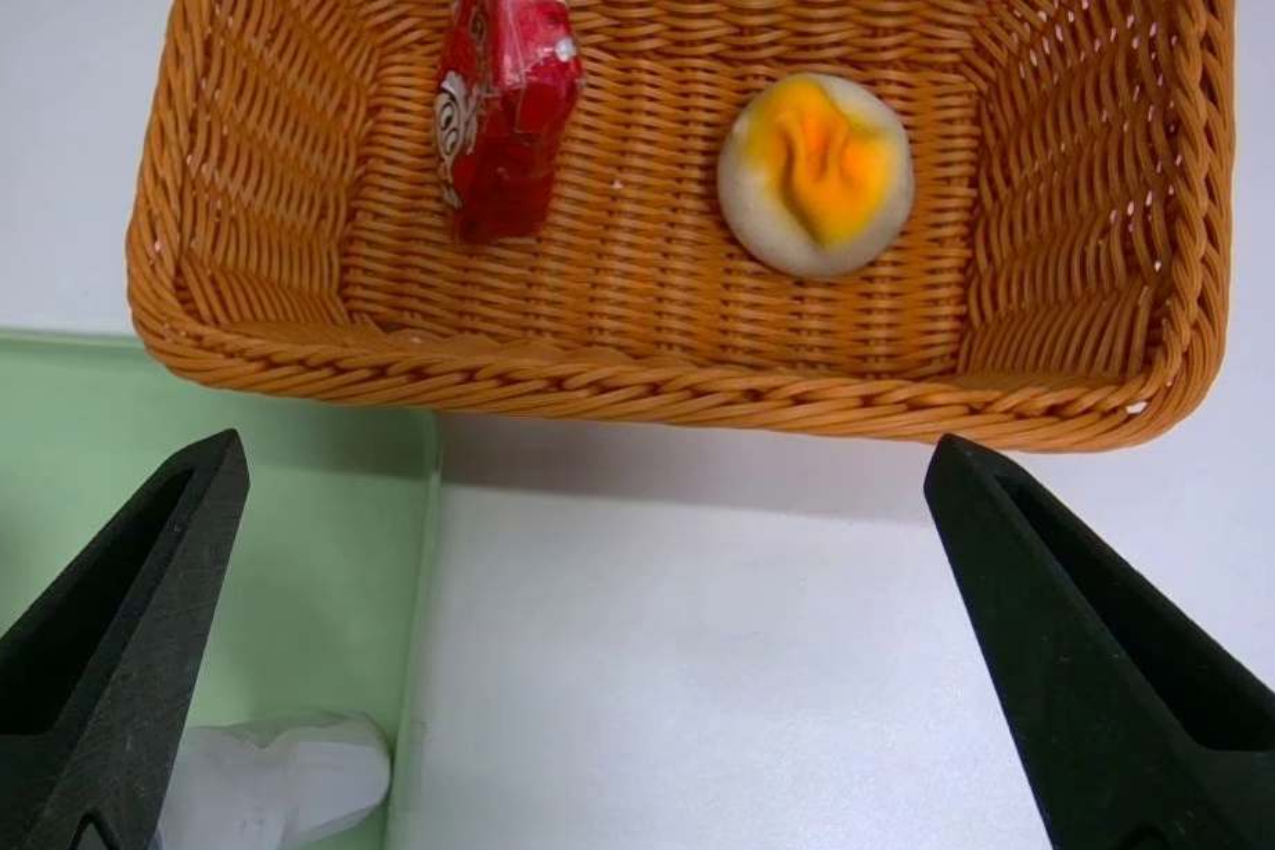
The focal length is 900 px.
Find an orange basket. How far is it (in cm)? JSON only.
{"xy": [665, 395], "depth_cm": 23.4}
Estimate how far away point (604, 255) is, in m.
0.324
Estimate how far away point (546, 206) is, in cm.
30.6
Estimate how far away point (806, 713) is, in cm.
30.0
